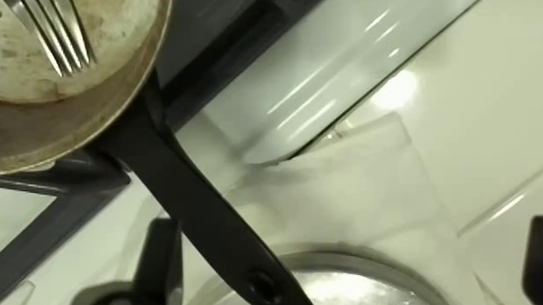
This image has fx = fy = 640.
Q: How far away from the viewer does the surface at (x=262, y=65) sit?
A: 297 mm.
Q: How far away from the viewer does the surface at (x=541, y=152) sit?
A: 301 mm.
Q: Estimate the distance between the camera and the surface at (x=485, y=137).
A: 300 mm.
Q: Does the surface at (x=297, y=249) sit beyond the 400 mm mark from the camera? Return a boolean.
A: False
